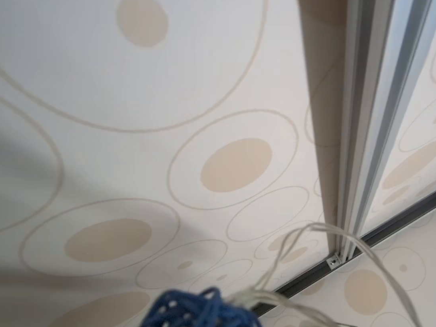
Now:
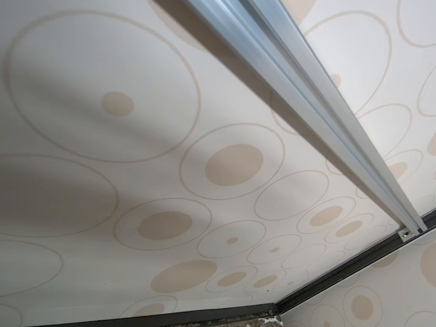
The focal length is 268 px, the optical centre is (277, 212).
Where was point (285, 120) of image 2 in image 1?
[311, 122]
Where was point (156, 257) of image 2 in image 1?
[74, 288]
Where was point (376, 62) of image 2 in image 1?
hidden
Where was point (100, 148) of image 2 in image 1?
[71, 92]
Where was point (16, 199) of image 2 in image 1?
out of view
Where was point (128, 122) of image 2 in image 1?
[142, 62]
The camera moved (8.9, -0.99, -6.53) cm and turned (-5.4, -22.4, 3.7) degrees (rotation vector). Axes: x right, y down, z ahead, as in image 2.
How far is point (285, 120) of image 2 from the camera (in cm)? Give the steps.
Same point in image 1: (311, 122)
Lens distortion: small, but non-square pixels can throw off triangulation
Depth by eye ≈ 23.9 cm
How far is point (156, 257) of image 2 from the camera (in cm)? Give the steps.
Same point in image 1: (74, 288)
Lens distortion: small, but non-square pixels can throw off triangulation
Depth by eye ≈ 35.4 cm
